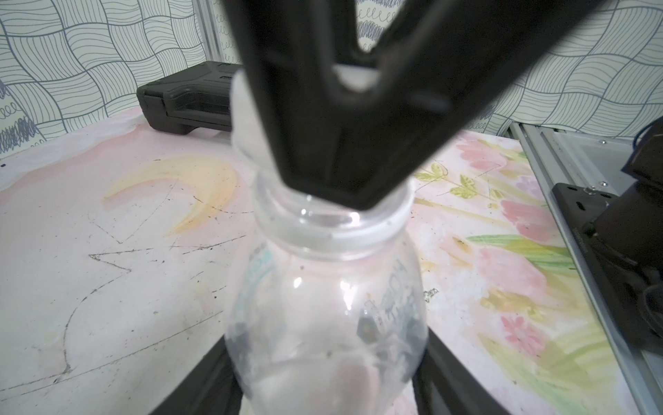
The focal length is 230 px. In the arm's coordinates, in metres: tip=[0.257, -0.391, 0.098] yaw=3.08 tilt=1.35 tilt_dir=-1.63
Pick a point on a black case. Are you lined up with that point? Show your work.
Black case: pixel (185, 101)
Where the gripper would land if lowered straight down: (328, 397)
Gap right in the image: about -0.222 m
Gap up in the image: about 0.334 m
Image right, in the arm's axes = (cos(yaw), sin(yaw)) = (cos(3.08), sin(3.08)) = (-0.998, 0.062)
Image up, in the arm's axes = (-sin(yaw), cos(yaw)) = (-0.062, -0.998)
Move = gap right * image right + gap up * image up = -0.222 * (-0.998, 0.062) + 0.334 * (-0.062, -0.998) = (0.201, -0.347) m
Target = tip + move = (0.257, -0.391) + (0.201, -0.347) = (0.458, -0.738) m
Length of the move = sqrt(0.201^2 + (-0.347)^2) = 0.401 m
Lined up (within 0.02 m)? 0.401 >= 0.02, so no
